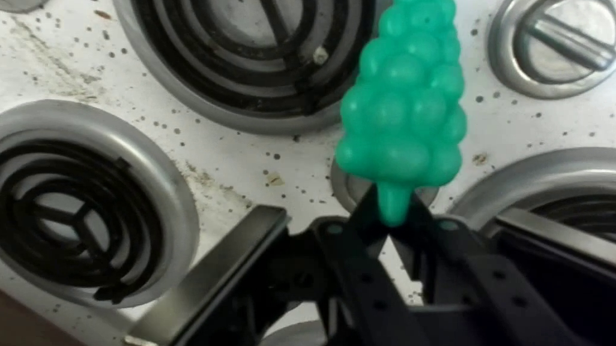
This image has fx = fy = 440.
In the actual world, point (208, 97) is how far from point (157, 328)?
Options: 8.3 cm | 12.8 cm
12.8 cm
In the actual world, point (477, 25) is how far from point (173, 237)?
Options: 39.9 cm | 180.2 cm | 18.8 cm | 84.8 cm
18.8 cm
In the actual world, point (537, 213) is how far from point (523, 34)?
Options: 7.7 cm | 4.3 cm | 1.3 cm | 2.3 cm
7.7 cm
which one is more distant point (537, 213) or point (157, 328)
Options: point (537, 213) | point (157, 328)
point (537, 213)
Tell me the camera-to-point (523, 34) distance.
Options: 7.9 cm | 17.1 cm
17.1 cm
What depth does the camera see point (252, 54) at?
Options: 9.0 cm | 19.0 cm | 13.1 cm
19.0 cm
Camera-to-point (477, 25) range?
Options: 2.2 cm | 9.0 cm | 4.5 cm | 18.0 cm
18.0 cm
